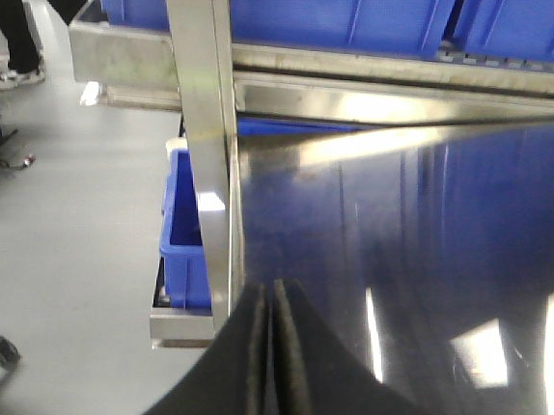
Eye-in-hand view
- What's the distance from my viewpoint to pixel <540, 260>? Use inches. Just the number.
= 16.7
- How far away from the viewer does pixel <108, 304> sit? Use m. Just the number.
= 1.372
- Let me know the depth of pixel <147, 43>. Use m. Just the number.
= 0.559
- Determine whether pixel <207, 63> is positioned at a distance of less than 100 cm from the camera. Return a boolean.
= True
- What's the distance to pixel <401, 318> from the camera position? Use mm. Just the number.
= 372
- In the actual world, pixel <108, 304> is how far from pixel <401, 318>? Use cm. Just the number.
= 117.1
